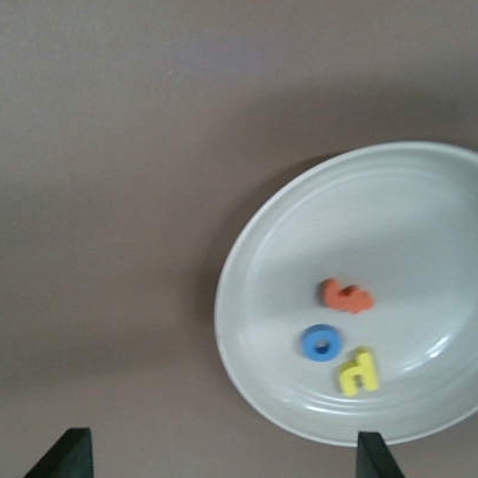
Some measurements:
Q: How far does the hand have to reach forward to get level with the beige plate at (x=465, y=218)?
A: Approximately 103 mm
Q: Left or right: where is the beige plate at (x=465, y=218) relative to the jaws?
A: Right
